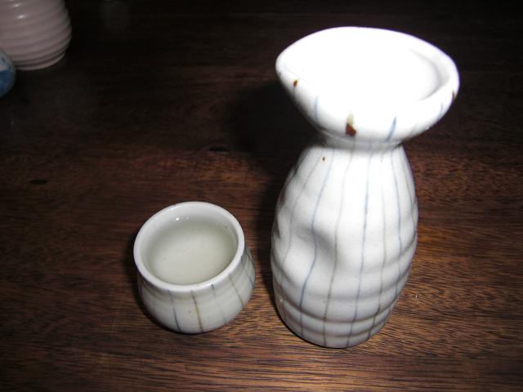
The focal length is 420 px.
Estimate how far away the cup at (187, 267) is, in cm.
21.2
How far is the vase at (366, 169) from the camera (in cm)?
17.6
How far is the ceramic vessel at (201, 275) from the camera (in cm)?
21.2
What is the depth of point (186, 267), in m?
0.188
